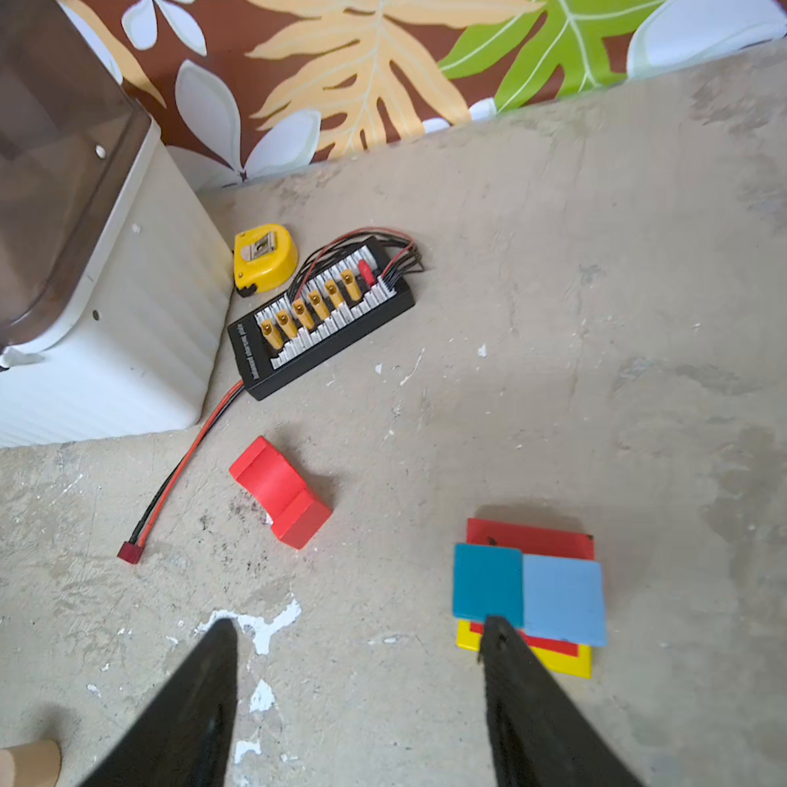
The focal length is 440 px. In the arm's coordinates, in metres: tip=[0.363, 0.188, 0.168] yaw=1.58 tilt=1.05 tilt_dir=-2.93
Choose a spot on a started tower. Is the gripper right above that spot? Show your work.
Started tower: at (529, 599)
Where the gripper would land: (457, 664)
Offset right in the image ≈ 0.039 m
Offset up in the image ≈ 0.021 m
Image right, in the arm's axes = (cos(yaw), sin(yaw)) = (cos(1.58), sin(1.58)) = (-0.009, 1.000)
Image up, in the arm's axes = (-sin(yaw), cos(yaw)) = (-1.000, -0.009)
Move = offset right · image right + offset up · image up = 0.039 · (-0.009, 1.000) + 0.021 · (-1.000, -0.009) = (-0.021, 0.039) m
Goal = tip + move = (0.363, 0.188) + (-0.021, 0.039) = (0.342, 0.227) m
Distance to move = √((-0.021)² + 0.039²) = 0.044 m
Lined up (within 0.02 m)? 0.044 ≥ 0.02, so no
